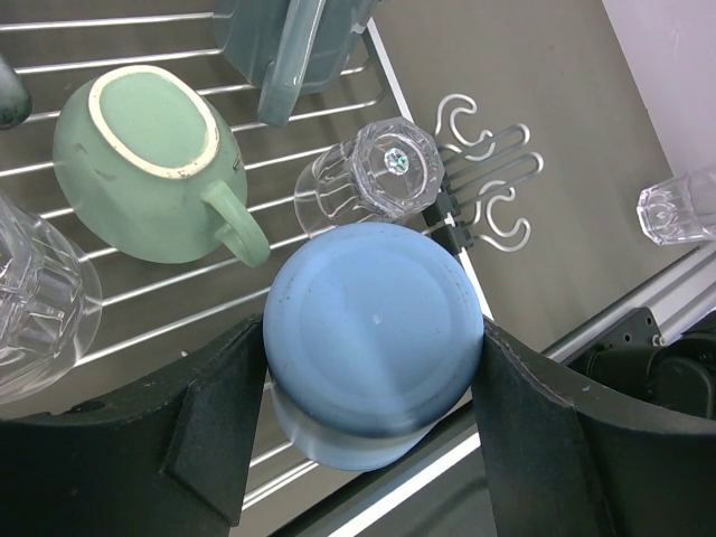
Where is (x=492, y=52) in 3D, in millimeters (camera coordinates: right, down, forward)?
(123, -207, 413)

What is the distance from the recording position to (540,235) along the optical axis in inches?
15.70

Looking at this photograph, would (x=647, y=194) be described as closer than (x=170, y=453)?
No

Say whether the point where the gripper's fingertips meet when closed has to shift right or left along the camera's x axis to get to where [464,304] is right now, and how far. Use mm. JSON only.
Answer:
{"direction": "right", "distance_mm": 28}

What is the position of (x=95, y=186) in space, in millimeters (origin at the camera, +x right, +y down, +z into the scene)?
(-111, -34, 179)

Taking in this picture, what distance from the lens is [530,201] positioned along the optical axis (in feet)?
1.314

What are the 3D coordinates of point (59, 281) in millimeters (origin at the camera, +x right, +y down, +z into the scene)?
(-105, 4, 150)

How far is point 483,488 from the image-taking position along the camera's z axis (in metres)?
0.325

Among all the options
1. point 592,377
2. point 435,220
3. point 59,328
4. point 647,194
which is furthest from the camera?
point 647,194

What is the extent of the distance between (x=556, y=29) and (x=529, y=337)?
33.2 centimetres

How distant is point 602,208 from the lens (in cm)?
44.4

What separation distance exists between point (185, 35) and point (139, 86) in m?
0.127

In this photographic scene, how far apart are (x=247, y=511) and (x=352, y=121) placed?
27.4 cm

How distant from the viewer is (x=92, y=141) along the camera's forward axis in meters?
0.167

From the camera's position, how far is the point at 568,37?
0.469 m

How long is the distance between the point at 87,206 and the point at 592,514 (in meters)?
0.212

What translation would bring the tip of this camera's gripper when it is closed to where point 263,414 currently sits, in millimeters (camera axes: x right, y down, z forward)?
(-63, 71, 120)

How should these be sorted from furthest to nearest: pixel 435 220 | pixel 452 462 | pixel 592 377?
1. pixel 592 377
2. pixel 435 220
3. pixel 452 462

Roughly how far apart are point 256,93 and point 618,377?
0.339m

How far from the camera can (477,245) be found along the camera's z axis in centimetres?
36.4

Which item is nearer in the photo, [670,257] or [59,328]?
[59,328]

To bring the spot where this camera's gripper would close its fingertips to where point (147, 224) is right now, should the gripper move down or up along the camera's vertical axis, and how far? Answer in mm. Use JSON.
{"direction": "up", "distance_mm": 39}

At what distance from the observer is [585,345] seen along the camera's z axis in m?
0.390

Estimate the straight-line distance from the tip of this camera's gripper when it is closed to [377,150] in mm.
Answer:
95

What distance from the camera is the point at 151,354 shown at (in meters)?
0.250

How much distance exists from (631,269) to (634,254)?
0.72 inches

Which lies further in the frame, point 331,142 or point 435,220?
point 331,142
